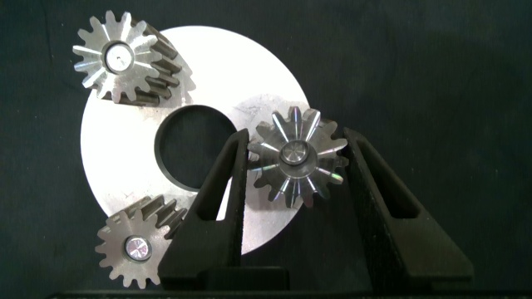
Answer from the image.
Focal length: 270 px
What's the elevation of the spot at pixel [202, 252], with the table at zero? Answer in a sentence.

It's 3.8 inches up.

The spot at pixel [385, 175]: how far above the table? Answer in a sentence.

It's 2.7 inches up.

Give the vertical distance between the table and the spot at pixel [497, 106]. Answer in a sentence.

Its height is 0.0 inches.

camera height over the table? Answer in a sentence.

The camera is at 6.4 inches.

